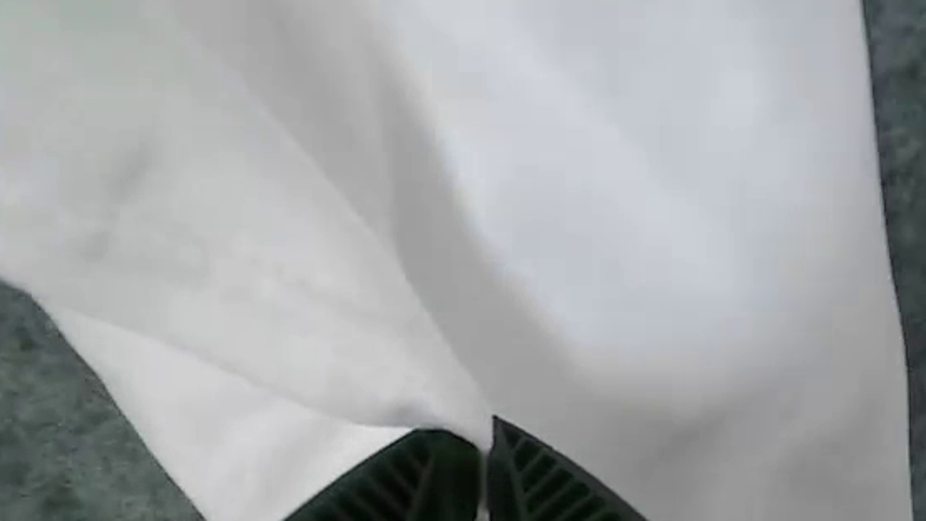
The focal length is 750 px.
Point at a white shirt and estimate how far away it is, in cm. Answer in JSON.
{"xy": [648, 212], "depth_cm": 12.9}
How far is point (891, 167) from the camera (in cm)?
13.3
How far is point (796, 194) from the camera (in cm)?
13.3
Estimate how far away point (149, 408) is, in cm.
14.3
